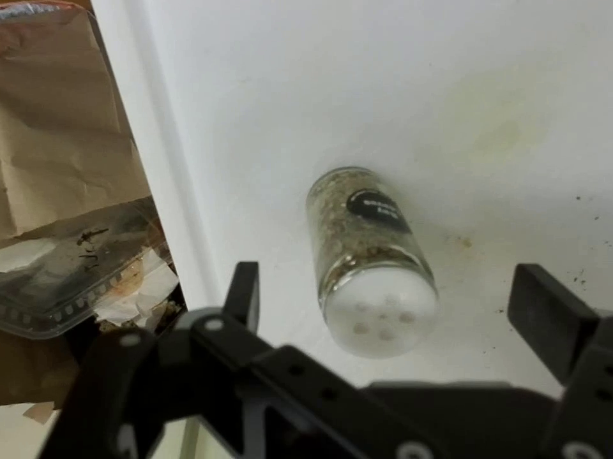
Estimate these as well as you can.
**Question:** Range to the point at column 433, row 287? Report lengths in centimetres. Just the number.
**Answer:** 16.3

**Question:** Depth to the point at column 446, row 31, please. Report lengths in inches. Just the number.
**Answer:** 8.0

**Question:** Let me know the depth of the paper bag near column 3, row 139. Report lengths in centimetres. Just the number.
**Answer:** 39.0

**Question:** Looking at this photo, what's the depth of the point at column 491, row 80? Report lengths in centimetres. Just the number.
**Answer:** 21.5

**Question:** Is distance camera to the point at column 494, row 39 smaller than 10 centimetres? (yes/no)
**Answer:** no

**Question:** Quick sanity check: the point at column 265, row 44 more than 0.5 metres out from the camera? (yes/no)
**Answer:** no

